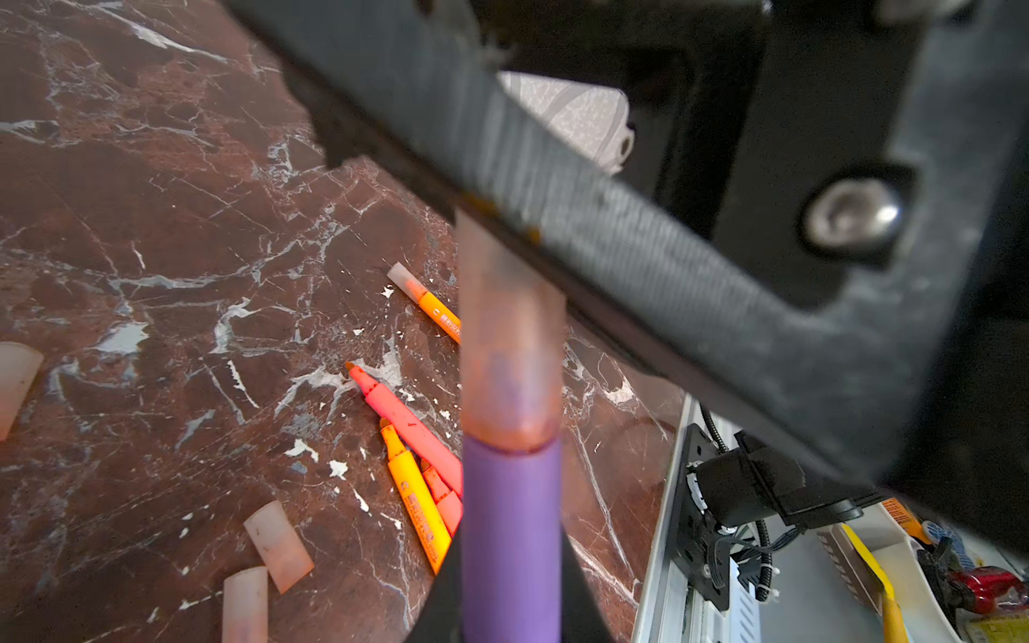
- How long does the short translucent pinkish cylindrical cap near <273, 534> measure from end to end?
(a) 36mm (b) 64mm (c) 20mm
- (a) 36mm
- Camera-to-short translucent pinkish cylindrical cap near <273, 534> range?
(a) 308mm (b) 169mm
- (b) 169mm
- What distance separates the pen cap near <398, 273> from the camera?
(a) 122mm (b) 316mm (c) 197mm
- (b) 316mm
